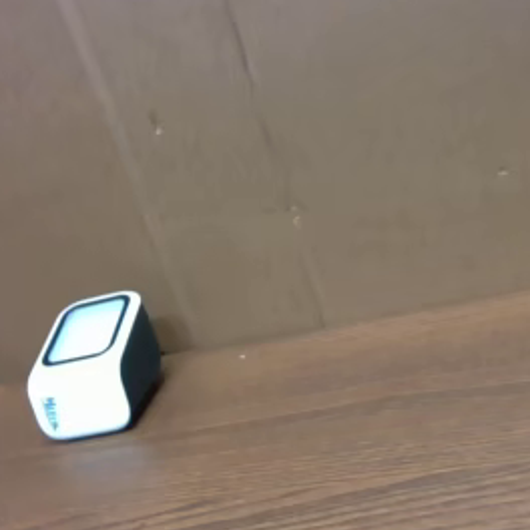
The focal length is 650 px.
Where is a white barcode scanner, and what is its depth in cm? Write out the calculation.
Pixel: (97, 370)
Opposite edges: (29, 381), (158, 352)
Apparent size = √((158 − 29)² + (381 − 352)²) = 132 px
True size ≈ 11.8 cm
Distance from the camera = focal length × true size ÷ apparent size = 650 × 11.8 ÷ 132 = 58.1 cm
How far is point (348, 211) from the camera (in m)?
0.604
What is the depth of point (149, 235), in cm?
64.8
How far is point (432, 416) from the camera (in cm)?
46.4
